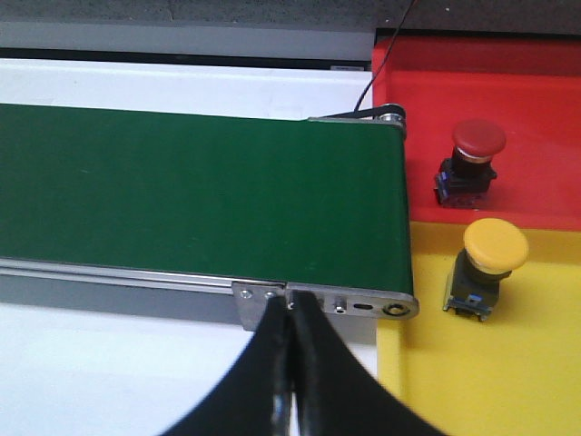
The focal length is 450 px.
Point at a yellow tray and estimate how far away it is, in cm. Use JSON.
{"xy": [499, 376], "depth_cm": 30.2}
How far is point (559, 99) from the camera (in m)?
0.471
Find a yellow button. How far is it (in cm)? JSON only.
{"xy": [497, 247], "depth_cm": 27.5}
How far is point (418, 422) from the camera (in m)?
0.062
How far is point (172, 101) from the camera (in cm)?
49.9
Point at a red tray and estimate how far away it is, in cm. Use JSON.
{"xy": [519, 84], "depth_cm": 49.0}
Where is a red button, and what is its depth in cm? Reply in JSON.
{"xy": [478, 138], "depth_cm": 33.3}
